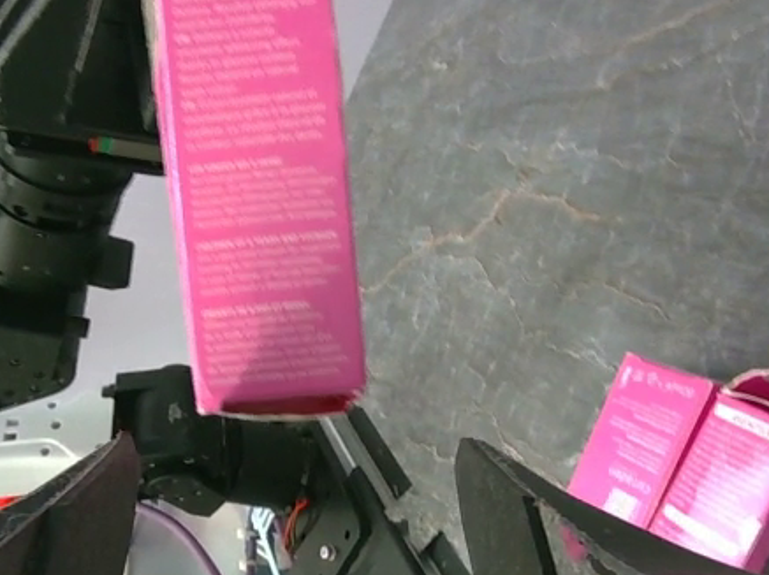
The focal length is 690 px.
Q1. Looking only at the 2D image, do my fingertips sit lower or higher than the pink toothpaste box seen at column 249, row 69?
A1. In the 2D image, the fingertips appear lower than the pink toothpaste box seen at column 249, row 69.

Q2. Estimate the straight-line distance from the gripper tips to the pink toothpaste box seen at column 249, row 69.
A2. The gap is 0.08 meters.

